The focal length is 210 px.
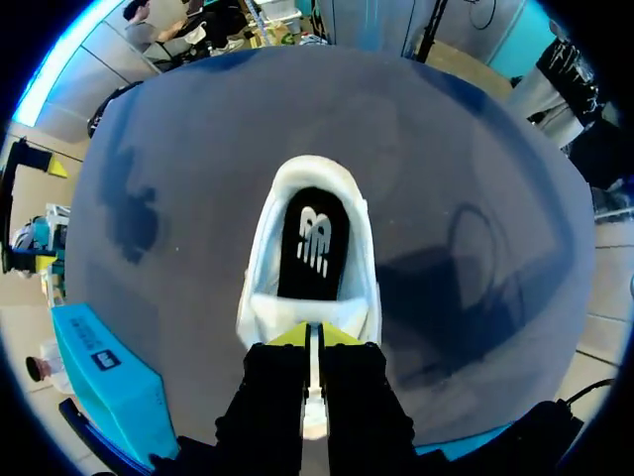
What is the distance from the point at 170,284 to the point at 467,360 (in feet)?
1.424

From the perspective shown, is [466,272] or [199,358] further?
[199,358]

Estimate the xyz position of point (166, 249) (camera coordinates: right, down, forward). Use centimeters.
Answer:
(-21.9, 1.0, 25.3)

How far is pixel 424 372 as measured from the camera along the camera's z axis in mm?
205

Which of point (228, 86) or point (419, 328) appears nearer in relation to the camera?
point (419, 328)

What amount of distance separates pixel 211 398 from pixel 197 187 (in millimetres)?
320

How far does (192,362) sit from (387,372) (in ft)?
0.902

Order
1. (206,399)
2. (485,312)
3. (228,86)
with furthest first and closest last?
(228,86)
(206,399)
(485,312)

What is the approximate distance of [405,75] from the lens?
23.2 cm

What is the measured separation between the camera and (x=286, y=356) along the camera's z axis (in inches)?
3.14

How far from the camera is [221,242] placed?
0.243 m

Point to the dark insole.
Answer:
[315, 239]

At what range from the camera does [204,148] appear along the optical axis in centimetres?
25.7

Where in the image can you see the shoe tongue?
(314,398)

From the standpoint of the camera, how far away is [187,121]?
0.266 meters

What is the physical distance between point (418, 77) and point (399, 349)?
400 mm

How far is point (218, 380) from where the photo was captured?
0.231m

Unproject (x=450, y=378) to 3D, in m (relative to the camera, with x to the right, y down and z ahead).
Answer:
(0.185, 0.186, 0.199)

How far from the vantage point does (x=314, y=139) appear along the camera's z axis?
0.785 ft
